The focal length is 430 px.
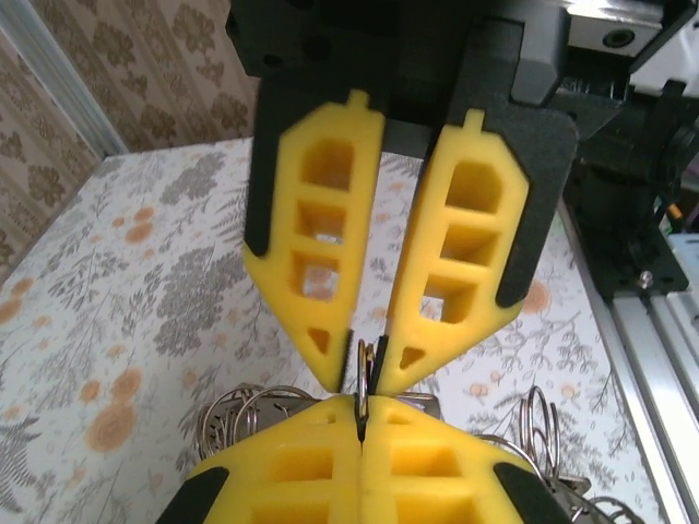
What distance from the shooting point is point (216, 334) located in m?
0.436

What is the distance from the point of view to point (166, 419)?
38.0 cm

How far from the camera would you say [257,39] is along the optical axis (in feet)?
0.332

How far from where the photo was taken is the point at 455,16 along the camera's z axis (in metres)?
0.083

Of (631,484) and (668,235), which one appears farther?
(668,235)

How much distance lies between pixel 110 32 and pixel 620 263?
76.4 centimetres

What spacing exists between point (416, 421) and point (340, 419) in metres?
0.014

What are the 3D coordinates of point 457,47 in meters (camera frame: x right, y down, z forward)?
(0.022, -0.045, 0.088)

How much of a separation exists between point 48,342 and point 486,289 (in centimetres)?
54.1

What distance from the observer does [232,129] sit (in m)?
0.760

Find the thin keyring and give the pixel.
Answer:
(366, 366)

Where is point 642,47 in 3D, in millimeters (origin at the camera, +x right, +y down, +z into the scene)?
(64, -47, 93)

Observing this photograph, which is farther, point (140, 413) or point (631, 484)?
point (140, 413)

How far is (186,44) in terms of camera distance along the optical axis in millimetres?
653

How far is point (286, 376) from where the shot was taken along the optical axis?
387mm

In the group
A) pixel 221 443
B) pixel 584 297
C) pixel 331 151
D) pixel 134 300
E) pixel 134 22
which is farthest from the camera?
pixel 134 22

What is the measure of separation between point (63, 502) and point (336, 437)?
39.8 centimetres

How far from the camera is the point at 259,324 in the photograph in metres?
0.434
